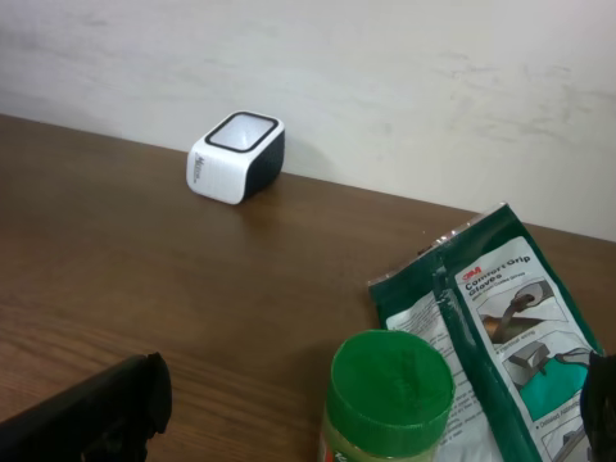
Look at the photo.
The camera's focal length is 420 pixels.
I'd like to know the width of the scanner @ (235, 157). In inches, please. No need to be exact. 5 in
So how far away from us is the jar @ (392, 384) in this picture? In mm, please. 210 mm
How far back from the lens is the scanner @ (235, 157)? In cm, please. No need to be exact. 51 cm
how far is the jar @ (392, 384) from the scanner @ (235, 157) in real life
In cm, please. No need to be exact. 39 cm
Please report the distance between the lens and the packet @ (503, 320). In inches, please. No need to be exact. 10 in
